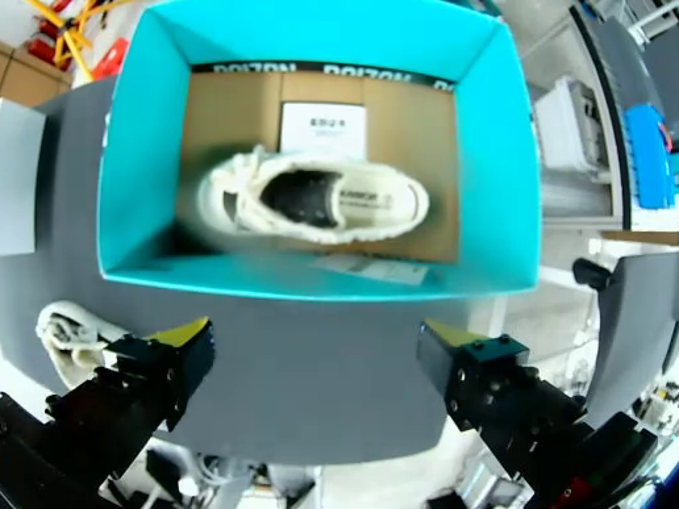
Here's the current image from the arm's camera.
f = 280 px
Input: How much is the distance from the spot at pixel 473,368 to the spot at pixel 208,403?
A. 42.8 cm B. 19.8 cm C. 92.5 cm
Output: A
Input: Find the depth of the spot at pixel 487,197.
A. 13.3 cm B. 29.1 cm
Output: B
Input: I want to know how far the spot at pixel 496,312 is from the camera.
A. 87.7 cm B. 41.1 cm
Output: B
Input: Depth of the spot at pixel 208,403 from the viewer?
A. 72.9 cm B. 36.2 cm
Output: B
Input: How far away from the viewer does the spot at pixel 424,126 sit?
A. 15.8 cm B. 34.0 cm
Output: B
